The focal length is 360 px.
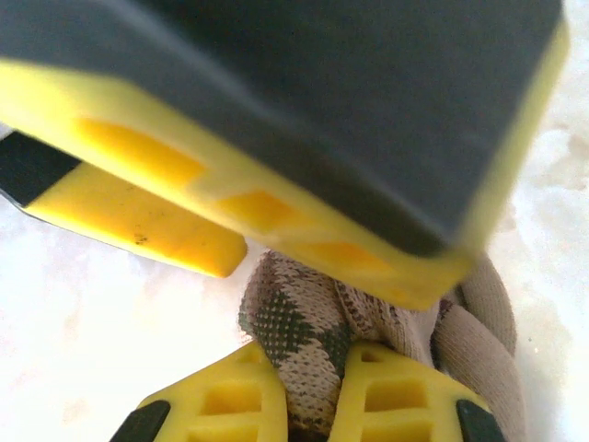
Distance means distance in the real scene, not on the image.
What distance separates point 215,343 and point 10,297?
0.115 m

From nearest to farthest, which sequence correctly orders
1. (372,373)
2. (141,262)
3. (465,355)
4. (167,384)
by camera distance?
1. (372,373)
2. (465,355)
3. (167,384)
4. (141,262)

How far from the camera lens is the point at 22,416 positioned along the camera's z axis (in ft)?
0.473

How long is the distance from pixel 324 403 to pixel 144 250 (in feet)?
0.245

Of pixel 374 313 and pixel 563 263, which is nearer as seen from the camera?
pixel 374 313

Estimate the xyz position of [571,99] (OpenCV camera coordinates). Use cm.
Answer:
(10.3, -4.6, 13.3)

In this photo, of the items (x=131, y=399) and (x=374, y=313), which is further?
(x=131, y=399)

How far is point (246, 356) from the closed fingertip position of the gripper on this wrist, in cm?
1.9

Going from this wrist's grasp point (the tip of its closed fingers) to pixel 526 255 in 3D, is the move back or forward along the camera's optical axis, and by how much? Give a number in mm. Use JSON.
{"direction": "forward", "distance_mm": 22}

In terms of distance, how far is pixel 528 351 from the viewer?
0.344 ft

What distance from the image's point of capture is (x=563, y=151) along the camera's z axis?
126mm

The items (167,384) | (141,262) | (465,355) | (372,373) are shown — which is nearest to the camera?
(372,373)

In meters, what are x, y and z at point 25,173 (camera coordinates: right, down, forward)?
(-0.073, -0.014, 0.097)

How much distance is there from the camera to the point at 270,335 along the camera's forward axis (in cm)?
7.1

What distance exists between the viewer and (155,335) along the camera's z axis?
0.466 ft

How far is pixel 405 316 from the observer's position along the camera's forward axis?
2.97 inches

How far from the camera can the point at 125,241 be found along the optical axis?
0.108 metres

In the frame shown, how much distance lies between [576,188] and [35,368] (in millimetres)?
219

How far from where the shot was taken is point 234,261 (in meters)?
0.131

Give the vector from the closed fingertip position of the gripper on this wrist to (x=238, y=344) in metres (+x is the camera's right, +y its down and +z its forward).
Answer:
(-0.021, 0.008, 0.037)

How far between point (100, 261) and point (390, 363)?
0.473ft

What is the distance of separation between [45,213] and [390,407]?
0.325 ft

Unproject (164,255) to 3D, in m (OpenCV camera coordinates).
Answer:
(-0.041, 0.010, 0.115)

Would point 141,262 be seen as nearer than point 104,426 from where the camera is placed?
No

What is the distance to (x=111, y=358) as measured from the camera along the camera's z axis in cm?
14.3

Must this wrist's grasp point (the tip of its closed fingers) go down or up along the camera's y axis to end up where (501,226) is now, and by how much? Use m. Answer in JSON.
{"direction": "up", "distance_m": 0.035}
